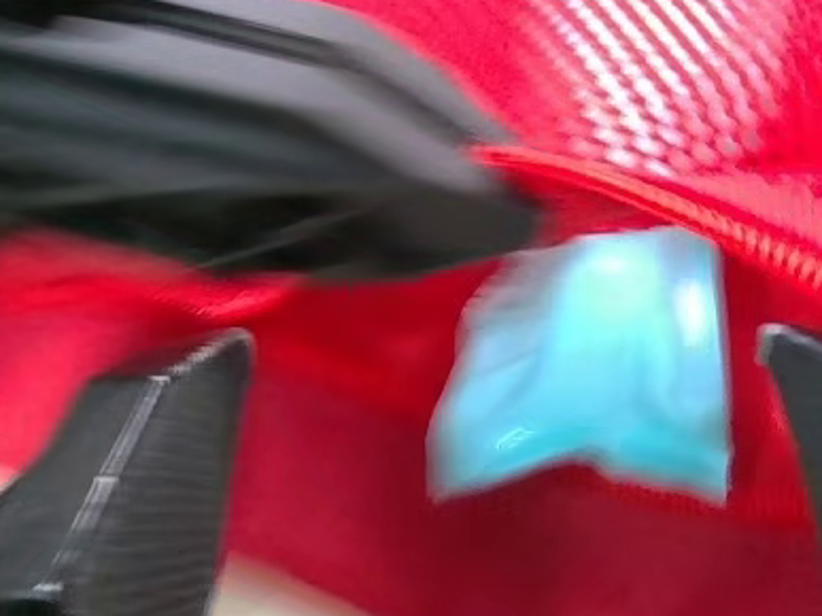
In camera coordinates, the teal wipes packet has a depth of 118 millimeters.
The teal wipes packet has a width of 39 millimeters.
